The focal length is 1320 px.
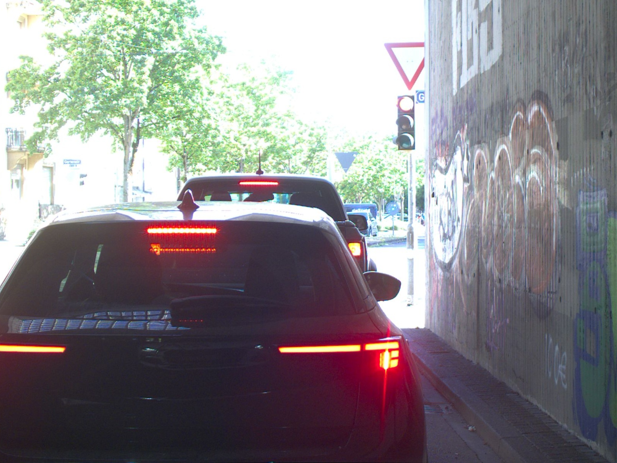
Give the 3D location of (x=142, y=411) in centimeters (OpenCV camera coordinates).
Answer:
(-55, 59, 434)

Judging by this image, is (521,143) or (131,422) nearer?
(131,422)

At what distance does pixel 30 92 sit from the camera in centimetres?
5515

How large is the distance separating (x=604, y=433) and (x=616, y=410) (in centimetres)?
33

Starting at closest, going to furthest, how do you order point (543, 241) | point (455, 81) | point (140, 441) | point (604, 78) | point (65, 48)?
point (140, 441)
point (604, 78)
point (543, 241)
point (455, 81)
point (65, 48)

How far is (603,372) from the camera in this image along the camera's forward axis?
769 centimetres

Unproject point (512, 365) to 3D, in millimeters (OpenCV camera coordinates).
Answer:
(1669, 1092, 10805)

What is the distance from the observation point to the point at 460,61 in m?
13.8

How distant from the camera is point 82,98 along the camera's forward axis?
58461mm

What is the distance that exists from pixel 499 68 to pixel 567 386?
11.6ft

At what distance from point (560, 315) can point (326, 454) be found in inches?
188

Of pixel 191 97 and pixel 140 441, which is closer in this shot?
pixel 140 441

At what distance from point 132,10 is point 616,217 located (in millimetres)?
49555

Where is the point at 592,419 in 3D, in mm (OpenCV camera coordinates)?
(1709, 1125, 7972)

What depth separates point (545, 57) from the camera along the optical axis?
9338 mm

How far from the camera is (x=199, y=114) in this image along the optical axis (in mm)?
60586

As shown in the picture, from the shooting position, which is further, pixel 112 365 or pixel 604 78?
pixel 604 78

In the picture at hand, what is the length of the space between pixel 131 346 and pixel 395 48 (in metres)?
15.4

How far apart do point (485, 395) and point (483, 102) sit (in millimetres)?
3085

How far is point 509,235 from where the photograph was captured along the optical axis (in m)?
10.9

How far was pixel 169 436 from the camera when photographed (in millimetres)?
4252

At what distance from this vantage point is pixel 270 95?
77.6 meters

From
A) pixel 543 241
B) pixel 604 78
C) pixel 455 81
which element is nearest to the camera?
pixel 604 78
